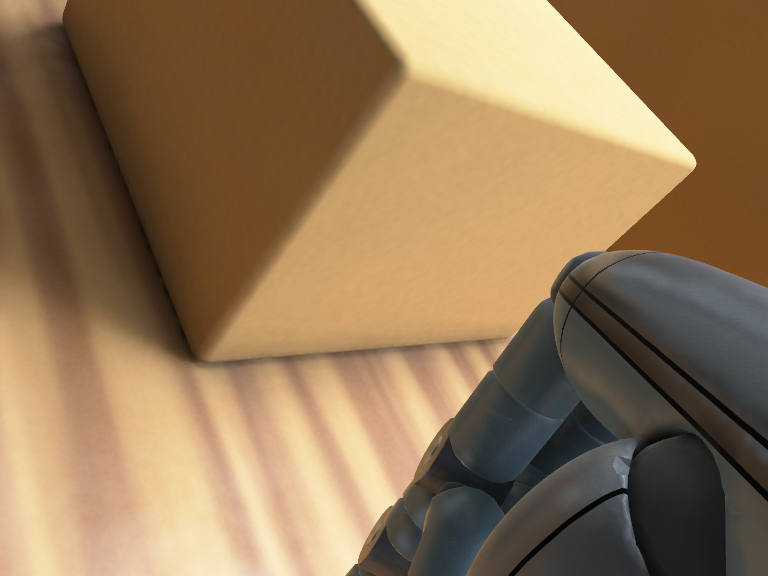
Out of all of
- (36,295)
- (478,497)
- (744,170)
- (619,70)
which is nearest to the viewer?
(478,497)

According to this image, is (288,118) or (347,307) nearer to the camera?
(288,118)

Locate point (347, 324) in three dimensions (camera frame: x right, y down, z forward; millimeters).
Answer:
(-24, 24, 444)

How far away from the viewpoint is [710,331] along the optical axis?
0.304ft

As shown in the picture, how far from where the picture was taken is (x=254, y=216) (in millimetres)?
355

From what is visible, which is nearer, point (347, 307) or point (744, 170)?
point (347, 307)

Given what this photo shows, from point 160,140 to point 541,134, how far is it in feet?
0.760

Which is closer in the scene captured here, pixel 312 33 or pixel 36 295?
pixel 312 33

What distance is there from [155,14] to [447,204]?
0.225m

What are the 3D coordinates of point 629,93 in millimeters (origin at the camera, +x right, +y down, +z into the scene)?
(187, -148, 521)

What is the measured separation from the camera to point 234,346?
399 millimetres

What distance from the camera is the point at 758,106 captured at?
681 mm

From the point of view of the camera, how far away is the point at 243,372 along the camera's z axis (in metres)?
0.419

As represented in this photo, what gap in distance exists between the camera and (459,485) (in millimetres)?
157

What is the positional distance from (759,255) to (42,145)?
0.641 metres

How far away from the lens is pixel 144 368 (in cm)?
38.0

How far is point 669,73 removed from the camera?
743mm

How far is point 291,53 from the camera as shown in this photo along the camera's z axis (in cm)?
33.3

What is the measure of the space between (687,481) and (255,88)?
1.046 ft

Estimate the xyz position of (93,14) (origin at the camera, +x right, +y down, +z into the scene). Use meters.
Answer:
(-0.212, -0.200, 0.500)

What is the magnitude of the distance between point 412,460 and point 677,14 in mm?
579

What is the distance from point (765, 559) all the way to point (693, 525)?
0.010 metres

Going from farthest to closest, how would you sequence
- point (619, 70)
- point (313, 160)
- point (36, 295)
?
point (619, 70), point (36, 295), point (313, 160)
